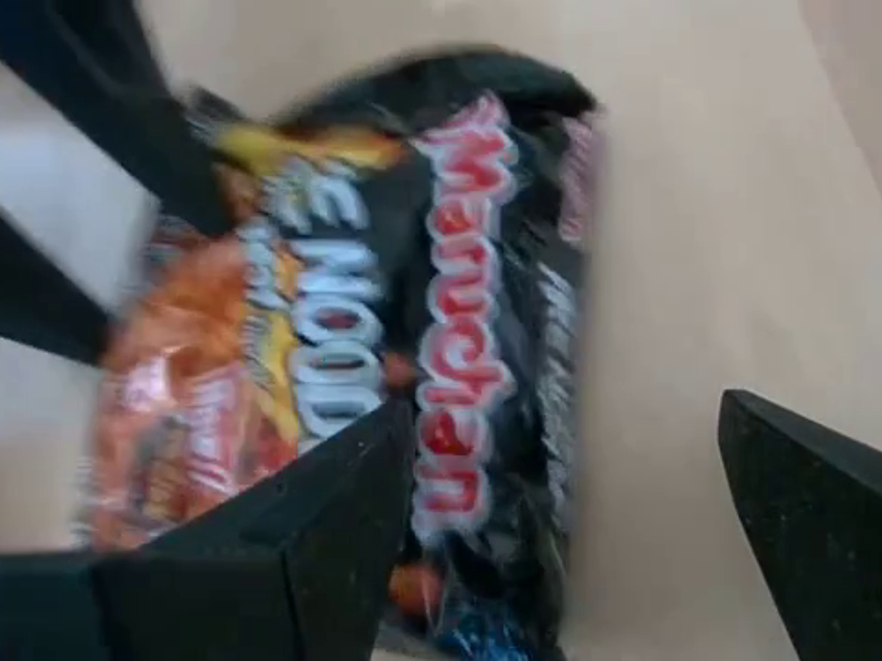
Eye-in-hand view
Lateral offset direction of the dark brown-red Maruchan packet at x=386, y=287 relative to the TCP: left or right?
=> left
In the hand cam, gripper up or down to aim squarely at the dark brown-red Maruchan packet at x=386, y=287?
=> up
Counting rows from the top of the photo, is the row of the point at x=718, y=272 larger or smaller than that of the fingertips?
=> smaller
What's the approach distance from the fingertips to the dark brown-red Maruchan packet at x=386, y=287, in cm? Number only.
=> 2.2
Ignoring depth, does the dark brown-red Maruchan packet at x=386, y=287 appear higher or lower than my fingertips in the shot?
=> higher
